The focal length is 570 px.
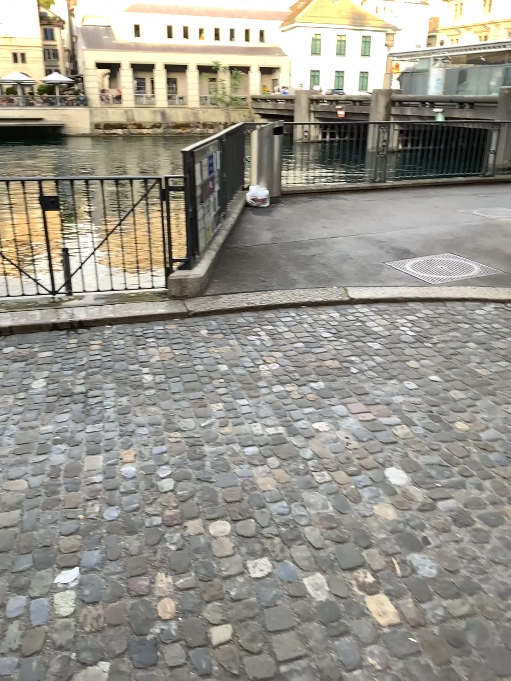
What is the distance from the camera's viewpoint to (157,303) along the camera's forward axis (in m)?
4.86

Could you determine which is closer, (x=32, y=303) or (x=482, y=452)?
(x=482, y=452)

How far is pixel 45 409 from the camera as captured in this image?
3.15 metres

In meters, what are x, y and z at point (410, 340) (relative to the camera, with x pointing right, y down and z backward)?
(1.09, 0.01, -4.05)

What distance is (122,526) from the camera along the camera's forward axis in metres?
2.23

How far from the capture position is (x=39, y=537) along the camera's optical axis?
2166 millimetres

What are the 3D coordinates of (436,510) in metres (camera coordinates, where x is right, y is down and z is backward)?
(0.72, 0.69, -2.27)

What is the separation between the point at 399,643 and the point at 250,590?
496mm

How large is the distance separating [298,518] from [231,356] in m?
1.73

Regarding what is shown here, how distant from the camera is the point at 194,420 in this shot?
9.91ft

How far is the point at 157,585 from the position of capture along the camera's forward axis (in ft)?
6.35

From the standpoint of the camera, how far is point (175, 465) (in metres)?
2.62

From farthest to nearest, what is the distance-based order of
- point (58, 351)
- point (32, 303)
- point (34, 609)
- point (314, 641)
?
point (32, 303) → point (58, 351) → point (34, 609) → point (314, 641)

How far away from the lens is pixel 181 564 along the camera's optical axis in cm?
203

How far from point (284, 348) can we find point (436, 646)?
2.45 m

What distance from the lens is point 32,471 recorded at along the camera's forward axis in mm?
2580

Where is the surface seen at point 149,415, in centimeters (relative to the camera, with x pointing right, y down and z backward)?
(-58, 41, -308)

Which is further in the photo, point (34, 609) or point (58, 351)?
point (58, 351)

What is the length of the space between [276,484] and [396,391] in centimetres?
115

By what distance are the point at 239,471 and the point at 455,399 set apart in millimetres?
1364

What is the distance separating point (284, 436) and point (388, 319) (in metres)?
1.98

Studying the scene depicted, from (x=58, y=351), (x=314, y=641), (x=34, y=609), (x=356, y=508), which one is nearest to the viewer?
(x=314, y=641)

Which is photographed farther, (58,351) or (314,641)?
(58,351)
